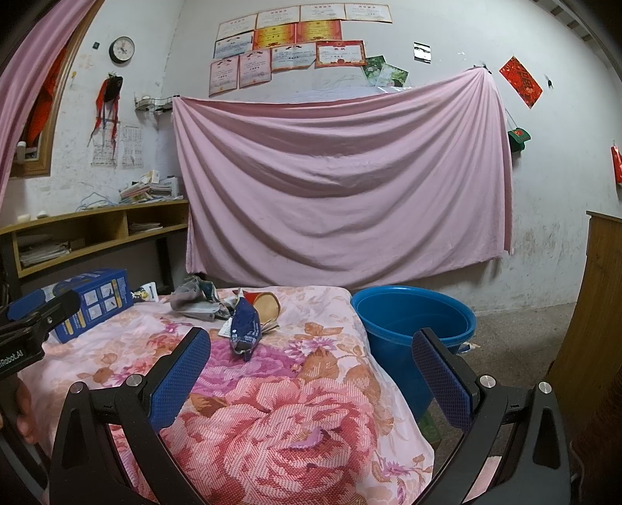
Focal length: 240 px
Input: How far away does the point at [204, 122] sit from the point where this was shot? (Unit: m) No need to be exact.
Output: 1.10 m.
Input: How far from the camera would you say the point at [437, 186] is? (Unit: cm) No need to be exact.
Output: 104 cm.
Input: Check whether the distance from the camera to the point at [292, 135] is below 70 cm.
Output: No.
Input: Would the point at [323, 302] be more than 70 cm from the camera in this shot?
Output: No.
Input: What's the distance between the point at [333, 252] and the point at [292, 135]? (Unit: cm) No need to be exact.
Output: 61 cm.
